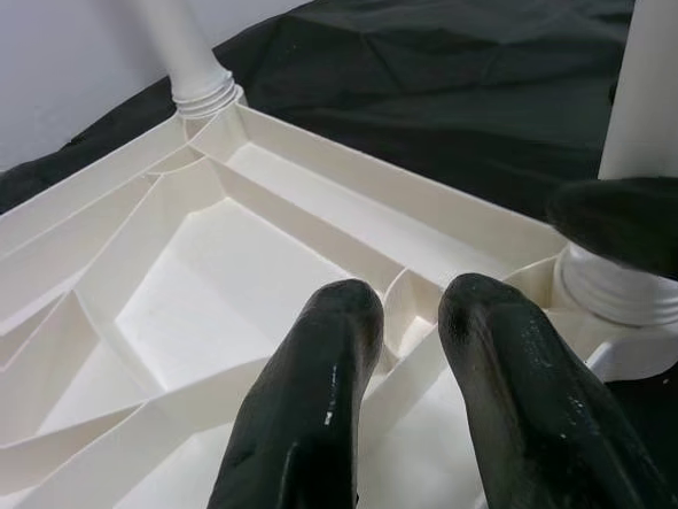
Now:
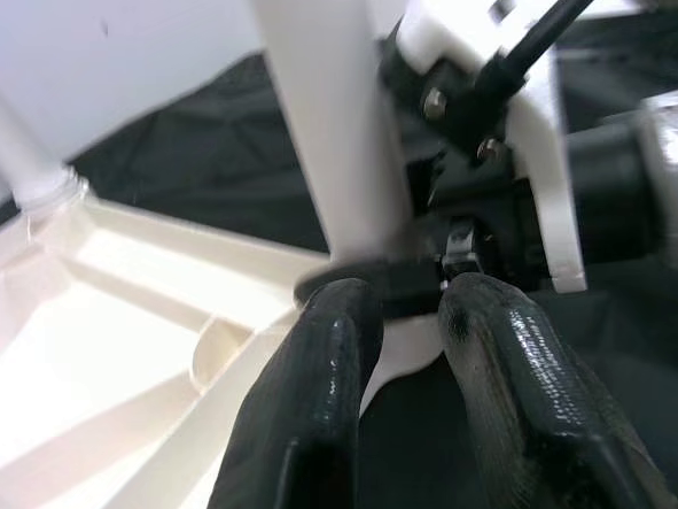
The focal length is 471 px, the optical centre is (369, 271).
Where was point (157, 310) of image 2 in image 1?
[314, 240]
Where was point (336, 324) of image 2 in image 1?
on the gripper
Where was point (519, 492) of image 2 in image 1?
on the gripper
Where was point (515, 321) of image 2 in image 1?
on the gripper
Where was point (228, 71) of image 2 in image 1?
out of view
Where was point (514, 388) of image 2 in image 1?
on the gripper
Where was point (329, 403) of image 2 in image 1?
on the gripper
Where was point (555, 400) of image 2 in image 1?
on the gripper
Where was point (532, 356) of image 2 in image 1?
on the gripper
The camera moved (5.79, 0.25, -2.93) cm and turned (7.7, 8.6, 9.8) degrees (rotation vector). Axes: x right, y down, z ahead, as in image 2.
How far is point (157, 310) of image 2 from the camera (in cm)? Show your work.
Match in image 1: (314, 240)
Lens distortion: small
Without the rotation = (314, 240) rotated by (-7.7, -8.6, -9.8) degrees = (241, 320)
Parallax in x = 241 - 157 = 84 px
Pixels from centre = 241 - 369 = -128 px
Depth = (focal length × move right - pixels from centre × move ahead) / parallax = (471 × 5.79 - (-128) × (-2.93)) / 84 = (2727.09 - 375.04) / 84 = 2352.05 / 84 = 28.0 cm
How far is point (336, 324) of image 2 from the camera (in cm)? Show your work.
Match in image 1: it moves with the camera, so can't triangulate
Depth ≈ 7.5 cm
